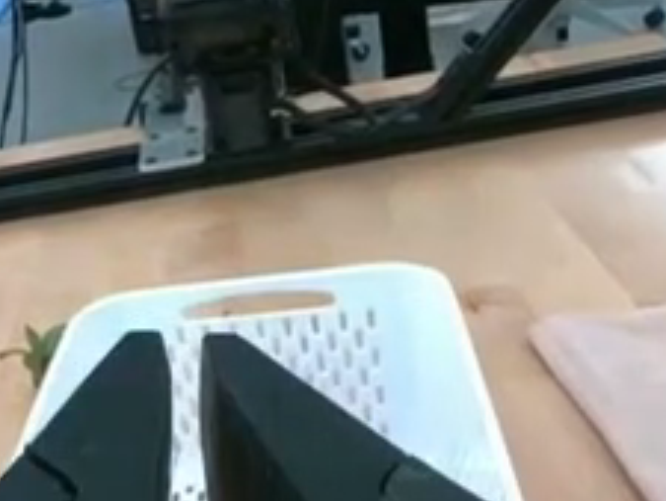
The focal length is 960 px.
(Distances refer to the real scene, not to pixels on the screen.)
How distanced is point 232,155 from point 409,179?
0.426 ft

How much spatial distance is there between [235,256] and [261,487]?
0.507m

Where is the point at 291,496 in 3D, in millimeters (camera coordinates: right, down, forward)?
(-3, 18, 74)

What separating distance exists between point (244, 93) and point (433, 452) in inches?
14.74

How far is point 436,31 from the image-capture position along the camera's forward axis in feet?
3.476

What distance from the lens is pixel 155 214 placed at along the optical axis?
0.653m

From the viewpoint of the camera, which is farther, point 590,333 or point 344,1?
point 344,1

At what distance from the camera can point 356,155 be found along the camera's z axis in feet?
2.273

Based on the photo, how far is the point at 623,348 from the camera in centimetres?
45.1

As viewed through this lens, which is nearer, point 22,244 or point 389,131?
point 22,244

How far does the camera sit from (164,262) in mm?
591

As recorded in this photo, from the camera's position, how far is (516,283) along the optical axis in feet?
1.722

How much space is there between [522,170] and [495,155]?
3.4 cm

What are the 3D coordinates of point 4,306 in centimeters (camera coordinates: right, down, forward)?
(-20.0, 3.5, 56.2)

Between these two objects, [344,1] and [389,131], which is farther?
[344,1]

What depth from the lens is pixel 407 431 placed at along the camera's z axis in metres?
0.404

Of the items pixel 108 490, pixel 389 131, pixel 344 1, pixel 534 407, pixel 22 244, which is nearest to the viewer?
pixel 108 490

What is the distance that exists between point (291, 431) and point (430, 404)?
0.315 m

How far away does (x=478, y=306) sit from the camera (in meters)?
0.508

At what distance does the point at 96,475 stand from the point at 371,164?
0.620 meters

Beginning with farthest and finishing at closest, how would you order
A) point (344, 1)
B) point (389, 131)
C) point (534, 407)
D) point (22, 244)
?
point (344, 1) > point (389, 131) > point (22, 244) > point (534, 407)

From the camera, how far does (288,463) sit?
0.077 metres

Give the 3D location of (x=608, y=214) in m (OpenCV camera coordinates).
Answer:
(0.146, -0.020, 0.577)
